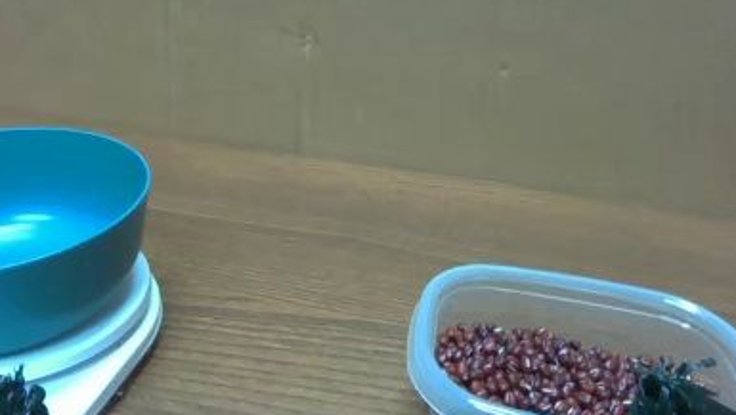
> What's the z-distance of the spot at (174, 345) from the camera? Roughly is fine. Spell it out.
Thirty-seven centimetres.
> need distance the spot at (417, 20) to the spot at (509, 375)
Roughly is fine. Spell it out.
Thirty-six centimetres.
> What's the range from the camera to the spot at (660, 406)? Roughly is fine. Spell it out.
Nine centimetres.
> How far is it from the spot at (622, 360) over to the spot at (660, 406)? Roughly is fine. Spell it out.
Twenty-seven centimetres.
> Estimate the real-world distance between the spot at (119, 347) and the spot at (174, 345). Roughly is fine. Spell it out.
Four centimetres.
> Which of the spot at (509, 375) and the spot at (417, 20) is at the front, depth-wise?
The spot at (509, 375).
